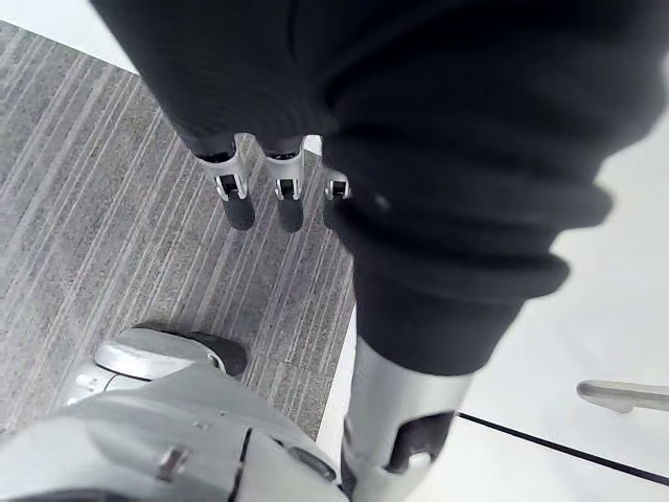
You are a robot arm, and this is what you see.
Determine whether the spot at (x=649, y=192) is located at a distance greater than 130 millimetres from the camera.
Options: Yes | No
Yes
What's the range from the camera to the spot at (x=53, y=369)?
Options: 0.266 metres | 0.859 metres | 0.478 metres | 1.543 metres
0.478 metres
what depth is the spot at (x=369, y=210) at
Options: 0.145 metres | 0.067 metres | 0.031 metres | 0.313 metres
0.067 metres
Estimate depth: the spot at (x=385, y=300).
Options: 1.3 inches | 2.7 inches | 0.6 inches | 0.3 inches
2.7 inches
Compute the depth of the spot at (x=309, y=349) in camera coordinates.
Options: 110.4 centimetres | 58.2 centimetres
58.2 centimetres
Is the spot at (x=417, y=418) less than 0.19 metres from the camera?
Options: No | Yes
Yes
